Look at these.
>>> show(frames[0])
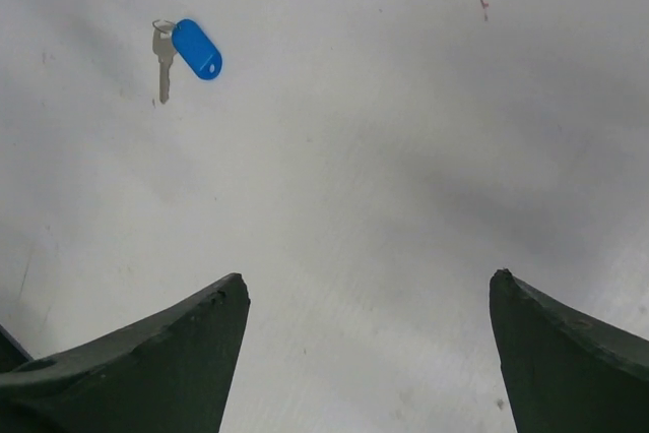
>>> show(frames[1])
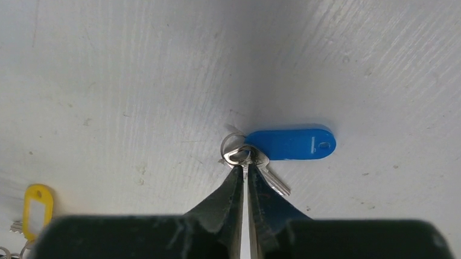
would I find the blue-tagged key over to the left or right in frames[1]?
Right
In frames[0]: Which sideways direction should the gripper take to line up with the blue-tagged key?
Left
